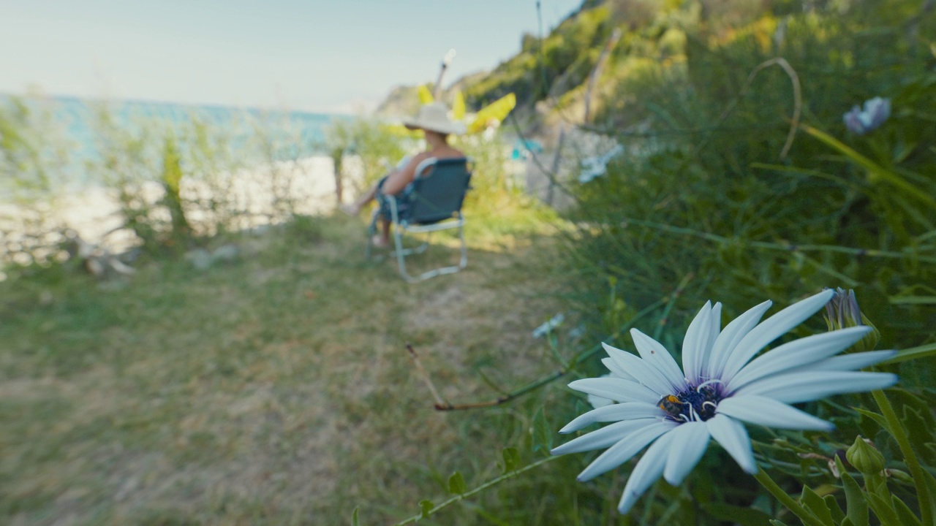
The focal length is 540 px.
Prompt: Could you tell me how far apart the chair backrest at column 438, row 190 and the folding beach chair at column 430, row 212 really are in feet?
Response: About 0.5 ft

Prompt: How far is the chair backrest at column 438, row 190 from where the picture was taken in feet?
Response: About 11.0 ft

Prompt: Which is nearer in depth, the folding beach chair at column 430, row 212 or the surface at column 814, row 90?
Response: The surface at column 814, row 90

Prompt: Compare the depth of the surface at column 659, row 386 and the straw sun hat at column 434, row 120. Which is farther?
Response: The straw sun hat at column 434, row 120

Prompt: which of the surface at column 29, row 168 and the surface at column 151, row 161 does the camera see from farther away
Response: The surface at column 151, row 161

